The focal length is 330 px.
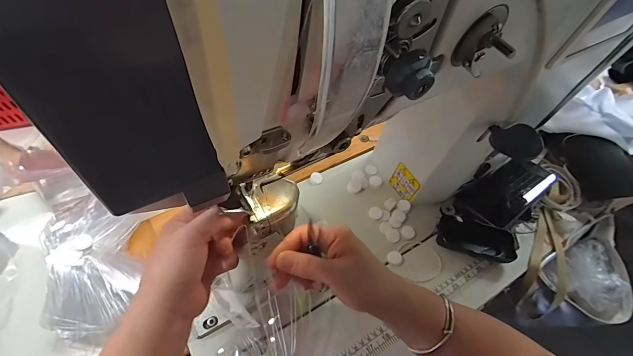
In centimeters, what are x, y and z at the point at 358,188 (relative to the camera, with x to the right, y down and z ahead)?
(6.6, 1.7, 52.9)

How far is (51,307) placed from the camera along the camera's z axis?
374 mm

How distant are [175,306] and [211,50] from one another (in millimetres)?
206

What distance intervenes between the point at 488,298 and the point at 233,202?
388 millimetres

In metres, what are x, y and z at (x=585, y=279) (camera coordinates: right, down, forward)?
(0.409, 0.154, 0.508)

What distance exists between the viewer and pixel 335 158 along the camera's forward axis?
0.59 metres

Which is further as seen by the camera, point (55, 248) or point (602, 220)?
point (602, 220)

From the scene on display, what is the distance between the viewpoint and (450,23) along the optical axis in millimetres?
179

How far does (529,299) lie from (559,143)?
0.917ft

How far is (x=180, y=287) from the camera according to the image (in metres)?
0.25

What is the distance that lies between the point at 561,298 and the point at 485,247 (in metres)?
0.12

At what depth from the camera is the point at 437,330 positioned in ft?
1.05

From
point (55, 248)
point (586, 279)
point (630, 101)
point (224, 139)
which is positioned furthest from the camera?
point (630, 101)

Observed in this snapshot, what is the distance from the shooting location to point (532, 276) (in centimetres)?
49.5

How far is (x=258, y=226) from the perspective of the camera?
0.31 m

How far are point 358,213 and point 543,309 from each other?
328mm

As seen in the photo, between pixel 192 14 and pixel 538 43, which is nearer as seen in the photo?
pixel 192 14

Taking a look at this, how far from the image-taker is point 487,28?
18.5 centimetres

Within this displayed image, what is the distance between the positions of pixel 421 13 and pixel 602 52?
49.9 cm

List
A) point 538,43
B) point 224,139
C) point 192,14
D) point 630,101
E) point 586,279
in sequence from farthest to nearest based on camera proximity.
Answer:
1. point 630,101
2. point 586,279
3. point 538,43
4. point 224,139
5. point 192,14

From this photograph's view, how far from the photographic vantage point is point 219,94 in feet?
0.44

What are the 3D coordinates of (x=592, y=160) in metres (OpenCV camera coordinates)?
(0.462, -0.029, 0.560)

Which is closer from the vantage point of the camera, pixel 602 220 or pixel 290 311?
pixel 290 311
